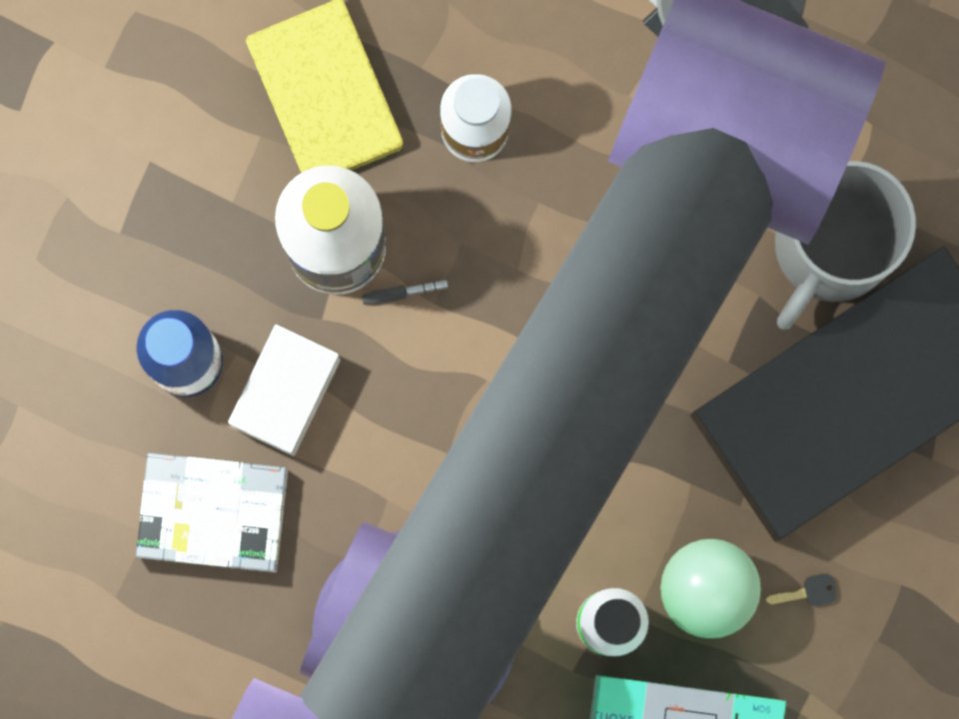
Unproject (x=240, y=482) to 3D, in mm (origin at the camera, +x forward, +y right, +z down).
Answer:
(2215, -161, 83)

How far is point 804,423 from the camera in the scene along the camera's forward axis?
221.0cm

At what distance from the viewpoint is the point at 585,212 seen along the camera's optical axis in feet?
7.425

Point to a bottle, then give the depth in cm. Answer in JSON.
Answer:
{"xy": [476, 118], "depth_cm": 215.0}

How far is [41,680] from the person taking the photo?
223.2 cm

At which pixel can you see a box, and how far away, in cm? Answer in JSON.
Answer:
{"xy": [843, 399], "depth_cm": 221.2}

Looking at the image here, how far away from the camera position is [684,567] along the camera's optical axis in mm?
2185

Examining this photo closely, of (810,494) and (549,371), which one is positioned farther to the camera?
(810,494)

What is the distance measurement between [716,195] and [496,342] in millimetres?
606

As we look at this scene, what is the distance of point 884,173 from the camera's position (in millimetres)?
2158

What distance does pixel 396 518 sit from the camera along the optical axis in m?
2.244

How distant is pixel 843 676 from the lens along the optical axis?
2.237 m

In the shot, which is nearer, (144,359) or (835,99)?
(835,99)

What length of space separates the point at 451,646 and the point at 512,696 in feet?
2.160

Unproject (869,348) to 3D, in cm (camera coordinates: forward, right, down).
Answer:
(221.5, 26.3, -0.8)

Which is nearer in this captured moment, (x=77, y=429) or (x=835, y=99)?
(x=835, y=99)

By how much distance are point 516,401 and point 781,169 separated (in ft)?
0.609

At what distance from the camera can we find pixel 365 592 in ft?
5.310

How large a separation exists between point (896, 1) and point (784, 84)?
0.633m
